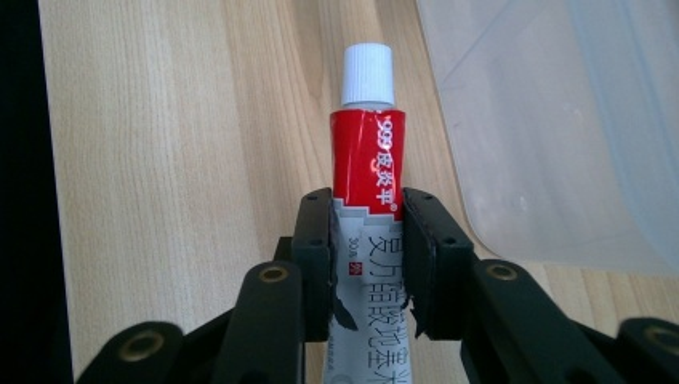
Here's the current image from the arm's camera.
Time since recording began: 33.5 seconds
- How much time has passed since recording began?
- 33.5 seconds
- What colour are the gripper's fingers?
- Black
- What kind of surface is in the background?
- A light wooden surface
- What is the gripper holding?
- A tube of ointment
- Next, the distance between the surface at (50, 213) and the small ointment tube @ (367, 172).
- 14.9 cm
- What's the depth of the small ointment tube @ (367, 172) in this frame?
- 8.5 cm
